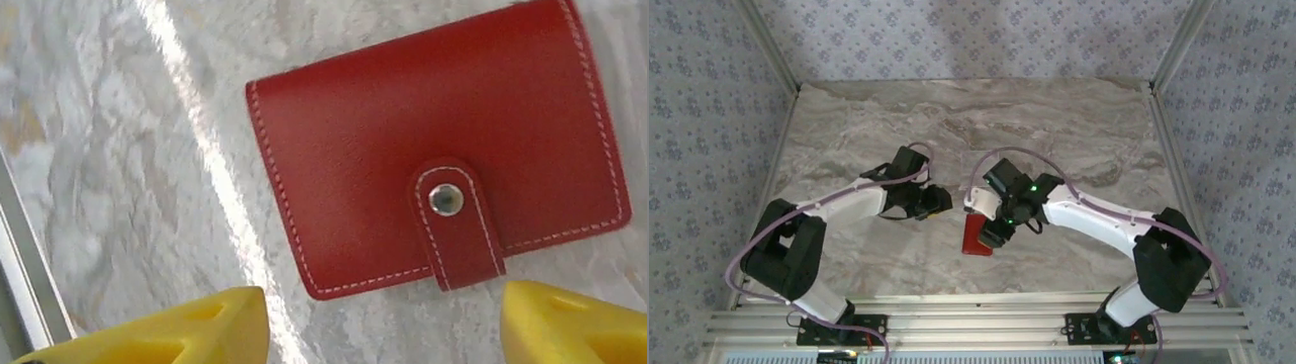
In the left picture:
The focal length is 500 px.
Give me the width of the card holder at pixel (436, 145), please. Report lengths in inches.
4.1 in
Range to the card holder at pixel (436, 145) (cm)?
15.1 cm
